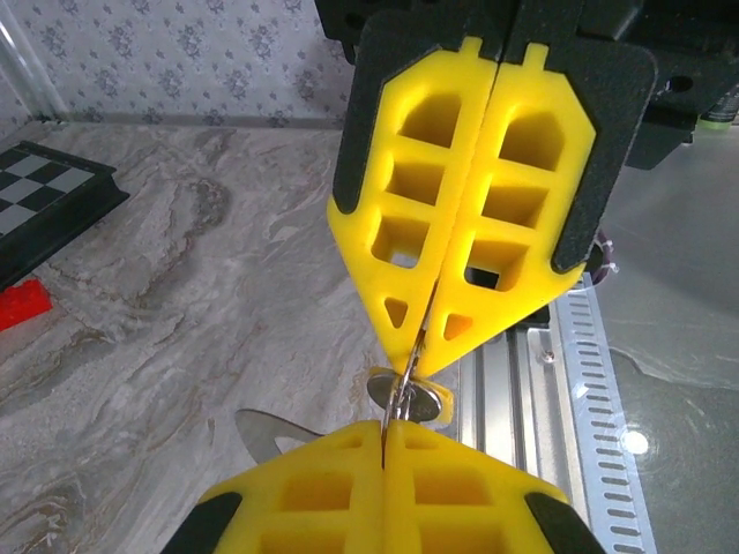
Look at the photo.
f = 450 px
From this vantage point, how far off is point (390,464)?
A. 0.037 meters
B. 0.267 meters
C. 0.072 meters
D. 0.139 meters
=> C
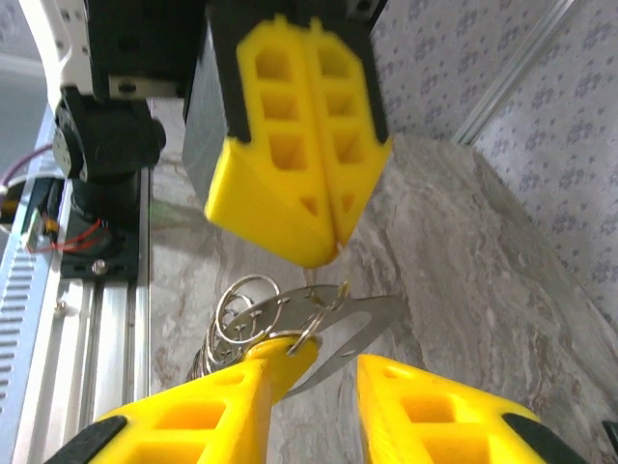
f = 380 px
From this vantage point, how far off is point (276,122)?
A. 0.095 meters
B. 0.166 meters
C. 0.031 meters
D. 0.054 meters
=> A
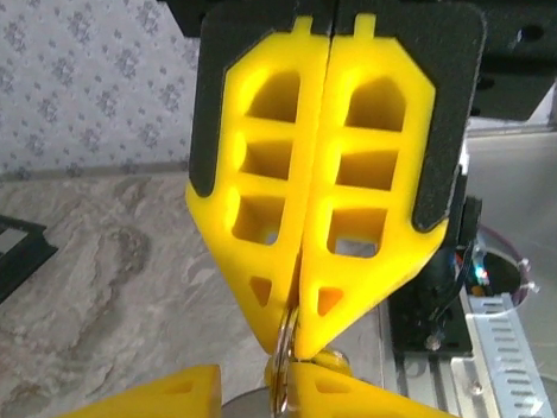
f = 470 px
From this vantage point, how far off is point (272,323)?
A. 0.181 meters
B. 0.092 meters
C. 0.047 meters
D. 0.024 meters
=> B
